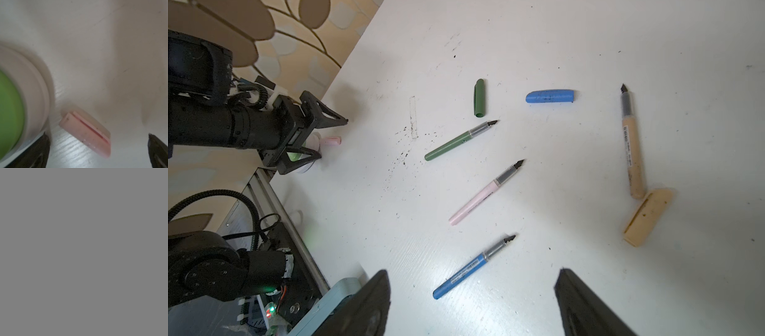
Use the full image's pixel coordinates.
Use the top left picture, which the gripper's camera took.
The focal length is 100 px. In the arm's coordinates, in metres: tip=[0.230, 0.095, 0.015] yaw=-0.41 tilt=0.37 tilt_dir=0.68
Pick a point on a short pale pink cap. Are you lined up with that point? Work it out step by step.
Short pale pink cap: at (86, 132)
Spot straight below the gripper: (97, 139)
Offset right in the image ~ -0.010 m
Offset up in the image ~ 0.008 m
Image right, in the arm's axes = (cos(yaw), sin(yaw)) = (cos(-0.41), sin(-0.41)) = (0.917, -0.399)
Image up, in the arm's axes = (-sin(yaw), cos(yaw)) = (0.399, 0.917)
Move = offset right * image right + offset up * image up = -0.010 * (0.917, -0.399) + 0.008 * (0.399, 0.917) = (-0.006, 0.011) m
New position = tip + move = (0.230, 0.095) + (-0.006, 0.011) = (0.224, 0.106) m
Length of the move = sqrt((-0.006)**2 + 0.011**2) = 0.013 m
Lined up (within 0.02 m)? 0.013 < 0.02, so yes
